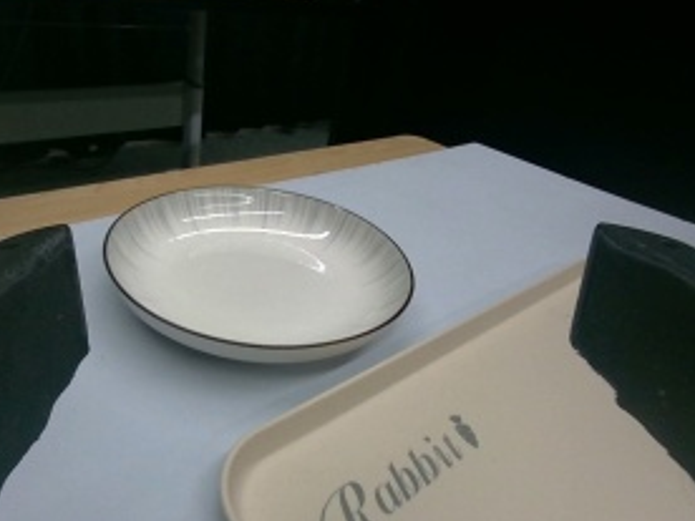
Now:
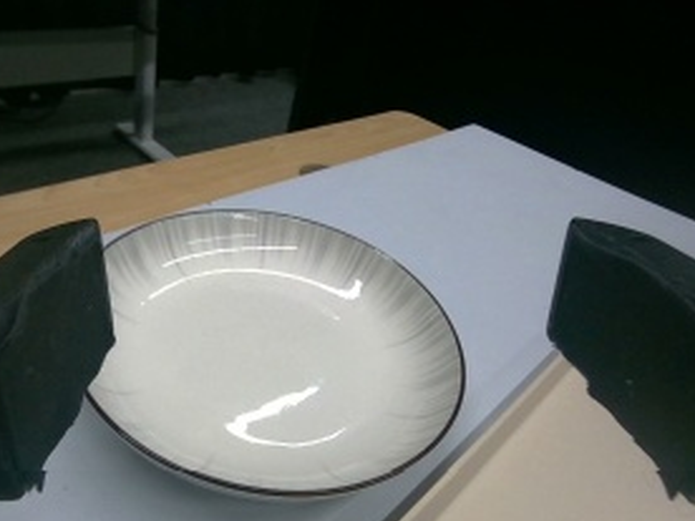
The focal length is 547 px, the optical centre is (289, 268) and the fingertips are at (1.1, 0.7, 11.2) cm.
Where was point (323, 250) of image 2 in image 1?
[314, 217]
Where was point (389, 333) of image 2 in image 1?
[362, 276]
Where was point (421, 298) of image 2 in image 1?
[389, 248]
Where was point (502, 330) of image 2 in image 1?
[469, 285]
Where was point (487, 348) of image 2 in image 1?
[452, 296]
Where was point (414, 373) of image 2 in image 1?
[378, 301]
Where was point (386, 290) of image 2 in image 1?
[362, 245]
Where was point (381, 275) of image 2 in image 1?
[359, 234]
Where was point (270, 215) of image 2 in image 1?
[271, 191]
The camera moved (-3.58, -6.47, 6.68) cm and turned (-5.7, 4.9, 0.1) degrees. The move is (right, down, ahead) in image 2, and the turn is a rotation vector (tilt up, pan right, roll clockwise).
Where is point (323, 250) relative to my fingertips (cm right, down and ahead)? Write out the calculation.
Same point in image 1: (314, 217)
Lens distortion: small
Without the rotation = (314, 217) rotated by (5.7, -4.9, -0.1) degrees = (267, 161)
Parallax in y = 161 − 250 = -89 px
Pixels from centre = 161 − 268 = -107 px
Depth = (focal length × move down − pixels from centre × move ahead) / parallax = (547 × (-6.47) − (-107) × 6.68) / (-89) = (-3539.09 − (-714.76)) / (-89) = -2824.33 / (-89) = 31.7 cm
Right of the camera = (x − centre x) × depth / focal length = (323 − 289) × 31.7 / 547 = 2.0 cm
Down from the camera = (y − centre y) × depth / focal length = (250 − 268) × 31.7 / 547 = -1.0 cm
From the fingertips = (right, down, depth) − fingertips = (2.0, -1.0, 31.7) − (1.1, 0.7, 11.2) = (0.9, -1.7, 20.5) cm
Would closing now pinch that exact spot? no
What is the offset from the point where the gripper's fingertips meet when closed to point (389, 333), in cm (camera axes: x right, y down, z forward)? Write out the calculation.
Same point in image 1: (362, 276)
Lens distortion: small
Without the rotation = (362, 276) rotated by (5.7, -4.9, -0.1) degrees = (315, 221)
Parallax in y = 221 − 333 = -112 px
Pixels from centre = 221 − 268 = -47 px
Depth = (focal length × move down − pixels from centre × move ahead) / parallax = (547 × (-6.47) − (-47) × 6.68) / (-112) = (-3539.09 − (-313.96)) / (-112) = -3225.13 / (-112) = 28.8 cm
Right of the camera = (x − centre x) × depth / focal length = (389 − 289) × 28.8 / 547 = 5.3 cm
Down from the camera = (y − centre y) × depth / focal length = (333 − 268) × 28.8 / 547 = 3.4 cm
From the fingertips = (right, down, depth) − fingertips = (5.3, 3.4, 28.8) − (1.1, 0.7, 11.2) = (4.2, 2.7, 17.6) cm
Would closing now pinch that exact spot? no
